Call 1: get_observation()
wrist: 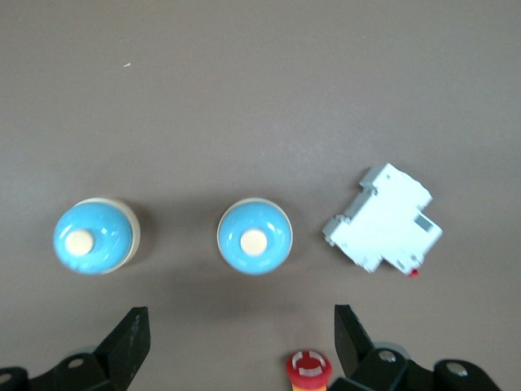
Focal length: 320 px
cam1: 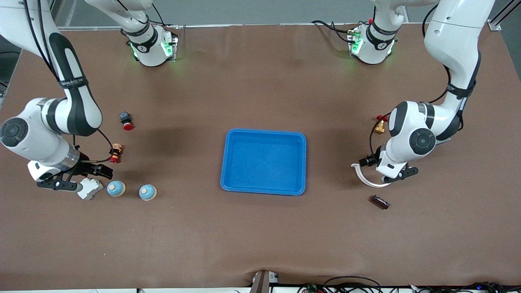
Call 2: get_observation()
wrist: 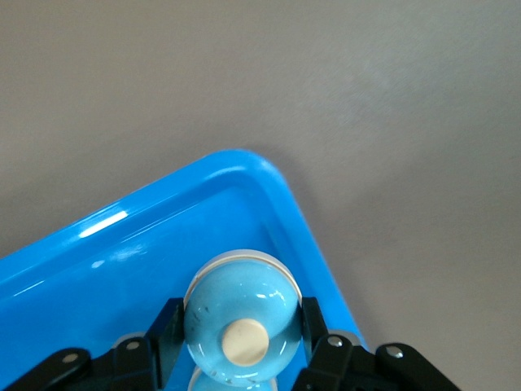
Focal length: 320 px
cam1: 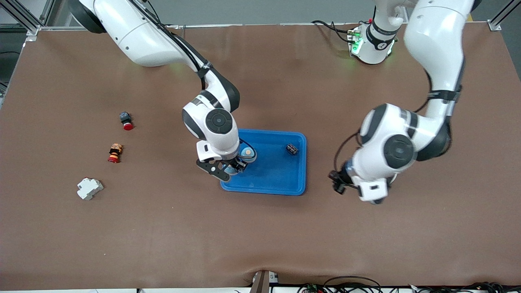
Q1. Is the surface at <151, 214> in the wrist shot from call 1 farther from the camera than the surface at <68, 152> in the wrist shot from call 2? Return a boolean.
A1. True

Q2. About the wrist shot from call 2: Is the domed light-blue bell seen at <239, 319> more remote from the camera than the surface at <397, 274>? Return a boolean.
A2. False

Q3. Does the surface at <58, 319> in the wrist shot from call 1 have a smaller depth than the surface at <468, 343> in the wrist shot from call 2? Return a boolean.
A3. False

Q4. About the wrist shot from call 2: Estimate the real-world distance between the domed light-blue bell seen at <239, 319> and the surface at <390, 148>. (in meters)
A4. 0.167 metres

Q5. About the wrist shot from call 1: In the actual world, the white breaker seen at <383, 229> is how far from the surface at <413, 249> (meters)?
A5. 0.028 metres

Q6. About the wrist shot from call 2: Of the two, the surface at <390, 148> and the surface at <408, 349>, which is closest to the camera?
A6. The surface at <408, 349>

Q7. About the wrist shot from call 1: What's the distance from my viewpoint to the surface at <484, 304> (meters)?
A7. 0.273 metres

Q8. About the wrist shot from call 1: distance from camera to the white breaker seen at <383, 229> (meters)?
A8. 0.237 metres

